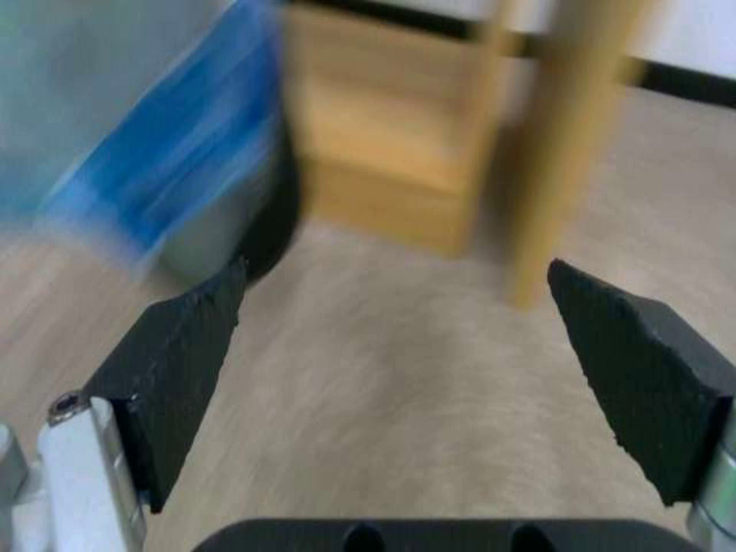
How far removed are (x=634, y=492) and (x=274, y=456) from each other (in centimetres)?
38.7

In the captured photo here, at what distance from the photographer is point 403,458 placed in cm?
40.6

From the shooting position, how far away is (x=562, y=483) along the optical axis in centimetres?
39.8

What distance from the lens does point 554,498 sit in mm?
389

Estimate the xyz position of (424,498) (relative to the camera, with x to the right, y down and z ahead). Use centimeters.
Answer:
(5.7, 17.3, 38.5)

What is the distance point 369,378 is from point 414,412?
2.41 inches

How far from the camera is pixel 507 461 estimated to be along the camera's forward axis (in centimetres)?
40.8

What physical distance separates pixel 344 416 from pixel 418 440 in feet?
0.283

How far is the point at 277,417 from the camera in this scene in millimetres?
425

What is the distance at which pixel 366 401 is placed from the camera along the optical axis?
43.9cm

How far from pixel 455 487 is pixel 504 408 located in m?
0.099

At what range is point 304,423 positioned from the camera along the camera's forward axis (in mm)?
423

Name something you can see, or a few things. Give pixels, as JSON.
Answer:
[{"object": "bin", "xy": [153, 153]}]

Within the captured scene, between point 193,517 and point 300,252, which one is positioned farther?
point 300,252

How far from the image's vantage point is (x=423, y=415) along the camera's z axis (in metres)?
0.432

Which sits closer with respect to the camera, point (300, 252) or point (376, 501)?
point (376, 501)

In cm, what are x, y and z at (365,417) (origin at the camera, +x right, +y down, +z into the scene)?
(-0.5, 12.2, 42.9)
